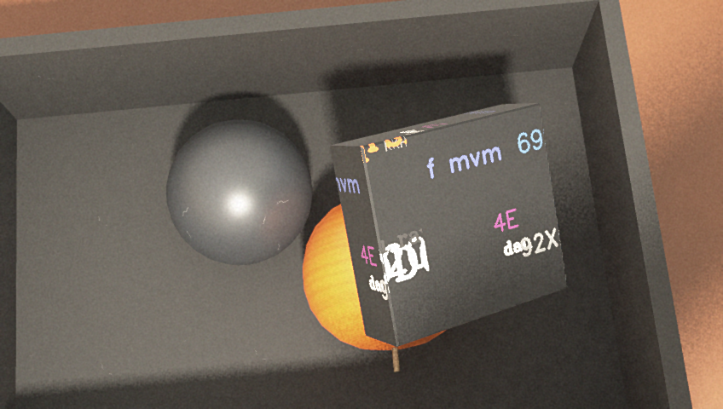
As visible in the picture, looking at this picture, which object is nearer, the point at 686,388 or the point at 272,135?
the point at 686,388

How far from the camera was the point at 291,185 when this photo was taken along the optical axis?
465 mm

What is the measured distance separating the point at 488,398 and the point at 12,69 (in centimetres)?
26.5

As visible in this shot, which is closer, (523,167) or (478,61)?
(523,167)

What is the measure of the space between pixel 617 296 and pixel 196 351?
0.648ft

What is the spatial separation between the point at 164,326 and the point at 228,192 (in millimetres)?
89

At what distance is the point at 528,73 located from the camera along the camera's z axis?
21.10 inches

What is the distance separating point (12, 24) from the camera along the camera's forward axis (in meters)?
0.555

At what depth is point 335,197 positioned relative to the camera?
52.0 centimetres

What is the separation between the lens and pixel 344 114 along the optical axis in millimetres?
532

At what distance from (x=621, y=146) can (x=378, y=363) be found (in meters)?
0.150

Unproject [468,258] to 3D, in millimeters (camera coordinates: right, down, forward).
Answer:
(42, 21, 413)

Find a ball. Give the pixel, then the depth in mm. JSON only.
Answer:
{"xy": [239, 192], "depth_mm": 454}

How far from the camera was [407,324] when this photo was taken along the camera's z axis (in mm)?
401

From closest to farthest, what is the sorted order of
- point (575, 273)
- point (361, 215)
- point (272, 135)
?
1. point (361, 215)
2. point (272, 135)
3. point (575, 273)

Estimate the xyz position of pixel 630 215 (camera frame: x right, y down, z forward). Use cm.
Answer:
(11.4, 0.5, 44.8)

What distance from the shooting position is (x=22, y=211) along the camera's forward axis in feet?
1.711

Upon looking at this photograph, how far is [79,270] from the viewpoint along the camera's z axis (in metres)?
0.512
